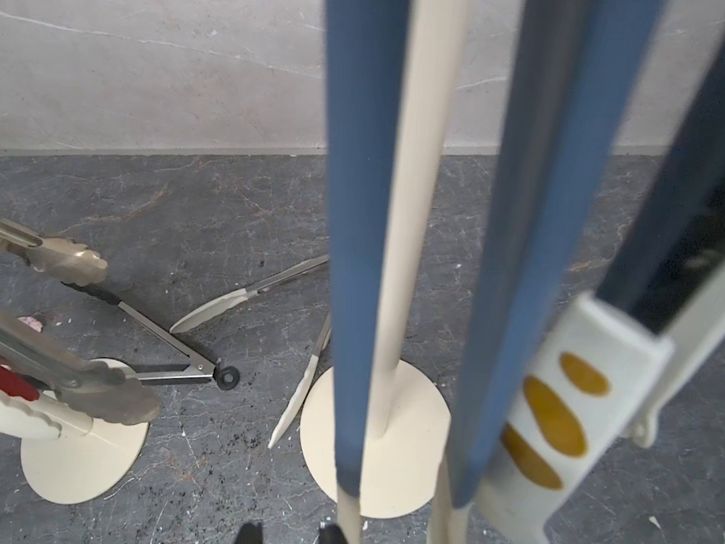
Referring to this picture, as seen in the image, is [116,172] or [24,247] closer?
[24,247]

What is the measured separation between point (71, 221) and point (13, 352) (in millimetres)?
416

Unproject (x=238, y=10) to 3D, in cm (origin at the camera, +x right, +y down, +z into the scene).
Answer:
(-14.0, -26.8, 45.6)

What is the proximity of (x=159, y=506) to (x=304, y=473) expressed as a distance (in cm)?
14.0

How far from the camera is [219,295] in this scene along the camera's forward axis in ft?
1.501

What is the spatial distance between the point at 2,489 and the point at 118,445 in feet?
0.411

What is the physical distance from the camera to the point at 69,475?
0.347 meters

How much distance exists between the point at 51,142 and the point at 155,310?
0.392 m

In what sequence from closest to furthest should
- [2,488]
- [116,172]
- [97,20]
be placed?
1. [2,488]
2. [97,20]
3. [116,172]

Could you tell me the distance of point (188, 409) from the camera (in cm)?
38.8

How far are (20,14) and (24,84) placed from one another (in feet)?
0.344

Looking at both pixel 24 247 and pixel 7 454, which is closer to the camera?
pixel 24 247

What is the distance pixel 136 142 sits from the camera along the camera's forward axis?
0.605m

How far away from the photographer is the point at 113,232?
1.663ft

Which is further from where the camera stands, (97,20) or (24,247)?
(97,20)

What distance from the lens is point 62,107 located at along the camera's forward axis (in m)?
0.558

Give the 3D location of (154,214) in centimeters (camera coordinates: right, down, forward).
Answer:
(-28.5, -7.3, 52.2)

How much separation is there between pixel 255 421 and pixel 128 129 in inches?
18.25

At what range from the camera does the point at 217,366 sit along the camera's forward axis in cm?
41.3

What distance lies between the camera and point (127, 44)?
48.6cm

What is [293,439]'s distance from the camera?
0.376m

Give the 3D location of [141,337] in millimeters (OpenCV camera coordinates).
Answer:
(-255, 70, 430)

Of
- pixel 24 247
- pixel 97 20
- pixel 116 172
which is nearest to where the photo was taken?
pixel 24 247
